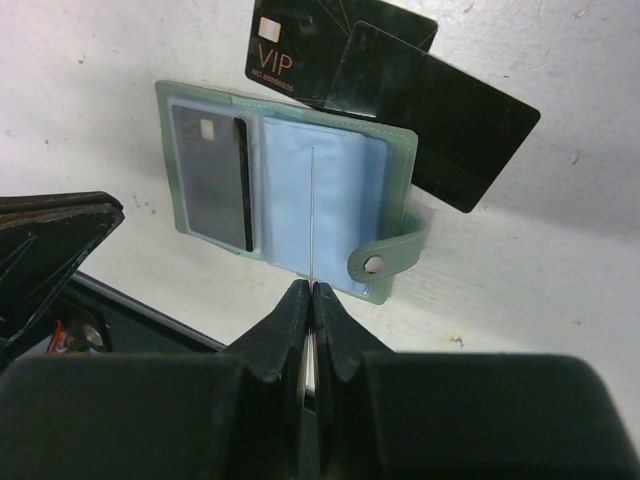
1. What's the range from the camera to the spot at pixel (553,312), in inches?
7.4 in
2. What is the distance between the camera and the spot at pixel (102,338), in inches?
17.2 in
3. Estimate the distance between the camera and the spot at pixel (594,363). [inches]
7.5 in
